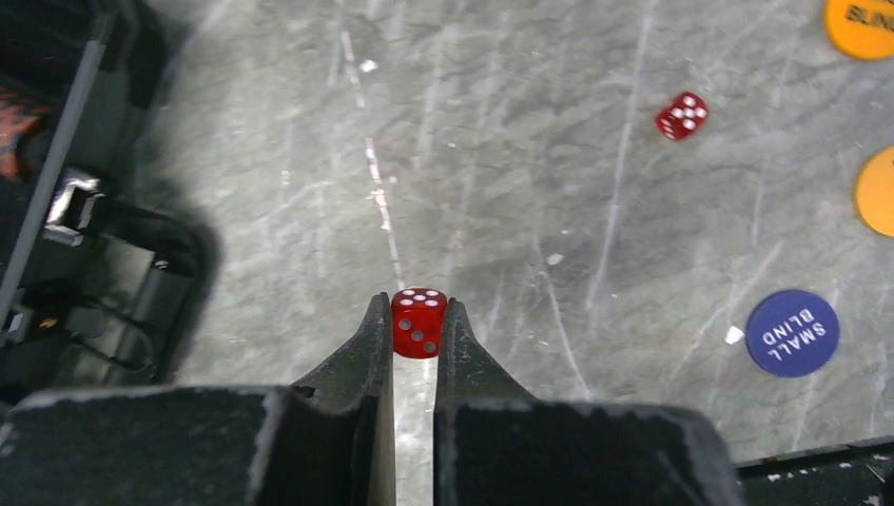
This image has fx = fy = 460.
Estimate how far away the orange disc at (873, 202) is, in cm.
23.6
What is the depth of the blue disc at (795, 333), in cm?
24.0
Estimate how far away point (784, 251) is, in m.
0.240
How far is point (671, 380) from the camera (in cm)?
24.9
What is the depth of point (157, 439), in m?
0.031
